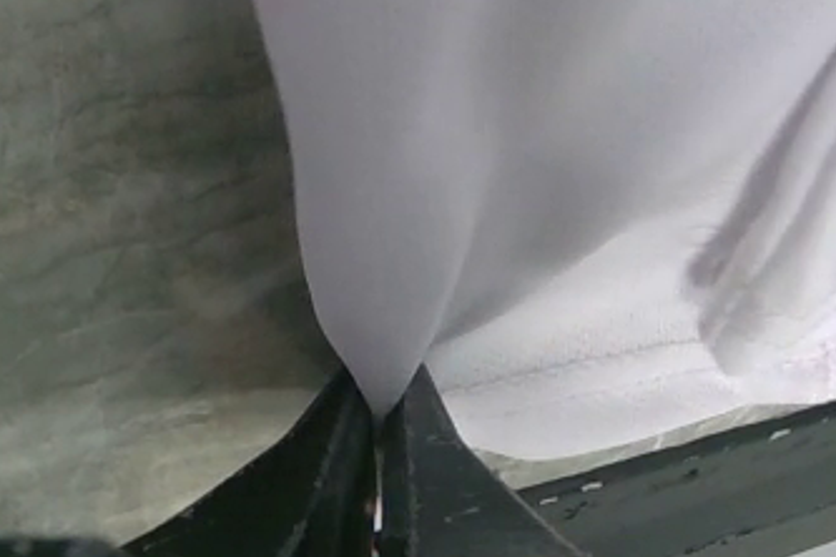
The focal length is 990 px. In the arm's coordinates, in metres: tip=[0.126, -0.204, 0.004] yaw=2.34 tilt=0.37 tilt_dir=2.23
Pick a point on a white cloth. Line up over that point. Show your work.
White cloth: pixel (729, 3)
Spot straight below the gripper: (380, 372)
Error right in the image ~ 0.041 m
Error up in the image ~ 0.061 m
Image right, in the arm's axes = (cos(yaw), sin(yaw)) = (cos(2.34), sin(2.34)) = (-0.696, 0.718)
Image up, in the arm's axes = (-sin(yaw), cos(yaw)) = (-0.718, -0.696)
Move = error right * image right + error up * image up = 0.041 * (-0.696, 0.718) + 0.061 * (-0.718, -0.696) = (-0.072, -0.013) m
Goal = tip + move = (0.126, -0.204) + (-0.072, -0.013) = (0.054, -0.217) m
Distance to move = sqrt((-0.072)**2 + (-0.013)**2) = 0.073 m
Lined up before the move (within 0.02 m)? 0.073 >= 0.02, so no
